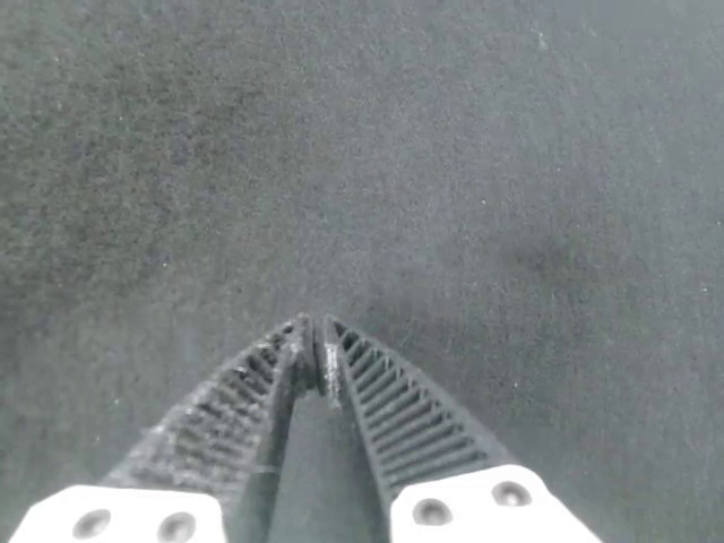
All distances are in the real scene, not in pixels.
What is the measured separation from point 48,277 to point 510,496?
147 mm

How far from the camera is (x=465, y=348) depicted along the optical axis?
0.595 feet

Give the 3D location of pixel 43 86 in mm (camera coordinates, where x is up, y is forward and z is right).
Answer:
(63, 173, -111)

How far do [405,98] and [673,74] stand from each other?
14.0cm

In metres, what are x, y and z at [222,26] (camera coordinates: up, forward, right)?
(0.094, 0.196, -0.057)

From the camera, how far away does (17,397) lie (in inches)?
5.72

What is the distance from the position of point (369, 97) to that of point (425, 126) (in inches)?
0.99

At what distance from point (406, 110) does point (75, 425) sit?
15.8 centimetres

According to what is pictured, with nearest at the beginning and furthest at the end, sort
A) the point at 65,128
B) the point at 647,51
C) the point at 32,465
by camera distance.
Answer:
the point at 32,465, the point at 65,128, the point at 647,51

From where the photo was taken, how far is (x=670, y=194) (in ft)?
0.73

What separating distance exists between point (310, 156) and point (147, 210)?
0.06m

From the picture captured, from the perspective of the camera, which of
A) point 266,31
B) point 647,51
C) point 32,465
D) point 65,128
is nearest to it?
point 32,465

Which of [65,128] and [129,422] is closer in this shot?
[129,422]

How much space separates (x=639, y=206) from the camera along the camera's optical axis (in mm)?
218

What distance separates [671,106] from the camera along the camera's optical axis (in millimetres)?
239

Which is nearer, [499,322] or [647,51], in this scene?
[499,322]

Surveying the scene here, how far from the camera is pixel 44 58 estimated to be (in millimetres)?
176

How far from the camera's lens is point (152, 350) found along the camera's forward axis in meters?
0.16

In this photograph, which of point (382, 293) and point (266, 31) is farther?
point (266, 31)

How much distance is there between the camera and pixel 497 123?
0.21 meters

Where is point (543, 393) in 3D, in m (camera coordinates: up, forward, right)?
(-0.043, 0.184, 0.062)

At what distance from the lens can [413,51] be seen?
0.702 ft

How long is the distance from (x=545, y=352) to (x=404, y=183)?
0.08 m
